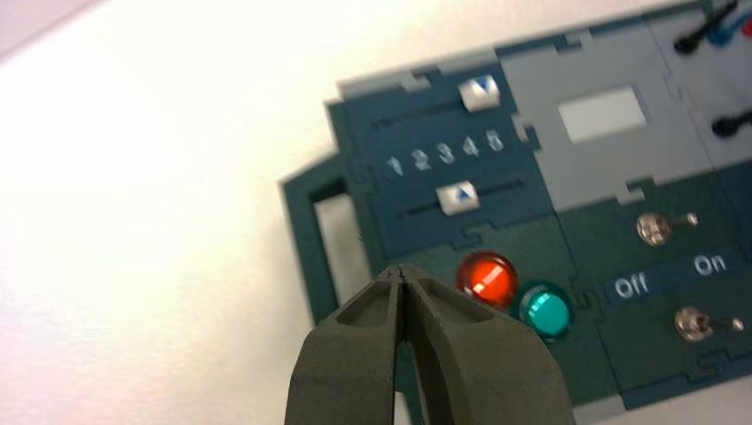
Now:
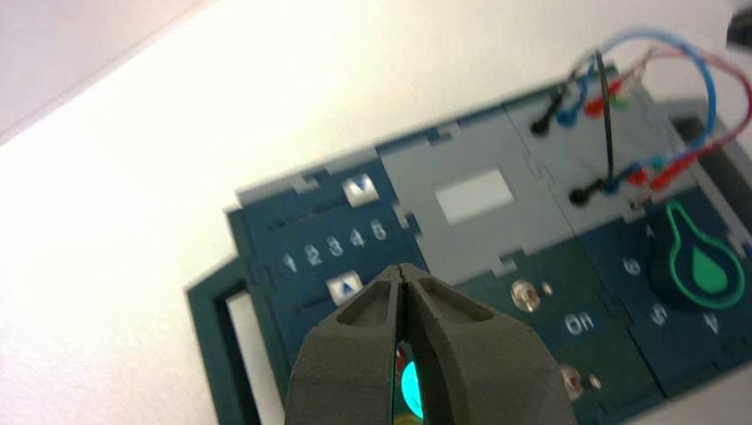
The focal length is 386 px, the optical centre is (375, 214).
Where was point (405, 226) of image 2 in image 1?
[524, 139]
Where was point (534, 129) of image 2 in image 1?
[679, 47]
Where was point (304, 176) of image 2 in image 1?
[414, 74]
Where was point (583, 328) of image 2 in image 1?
[713, 269]
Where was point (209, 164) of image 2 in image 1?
[287, 65]
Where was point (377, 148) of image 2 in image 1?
[497, 51]
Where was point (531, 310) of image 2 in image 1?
[657, 243]
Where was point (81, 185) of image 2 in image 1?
[150, 75]
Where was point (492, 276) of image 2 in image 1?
[616, 204]
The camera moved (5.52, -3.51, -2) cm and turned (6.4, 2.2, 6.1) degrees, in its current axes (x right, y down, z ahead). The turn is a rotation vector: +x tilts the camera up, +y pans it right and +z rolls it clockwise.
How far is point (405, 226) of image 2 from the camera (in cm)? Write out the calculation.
Same point in image 1: (524, 139)
Lens distortion: small
Corrected for the turn = (524, 139) rotated by (-6.4, -2.2, -6.1) degrees = (499, 170)
Shift in x = 499 - 405 = 94 px
Pixels from centre = 499 - 375 = 124 px
Depth = (focal length × move right - pixels from centre × move ahead) / shift = (386 × 5.52 - 124 × (-2)) / 94 = (2130.72 - (-248)) / 94 = 2378.72 / 94 = 25.3 cm
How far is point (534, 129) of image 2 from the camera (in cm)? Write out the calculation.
Same point in image 1: (679, 47)
Lens distortion: small
Corrected for the turn = (679, 47) rotated by (-6.4, -2.2, -6.1) degrees = (628, 72)
Shift in x = 628 - 534 = 94 px
Pixels from centre = 628 - 375 = 253 px
Depth = (focal length × move right - pixels from centre × move ahead) / shift = (386 × 5.52 - 253 × (-2)) / 94 = (2130.72 - (-506)) / 94 = 2636.72 / 94 = 28.1 cm
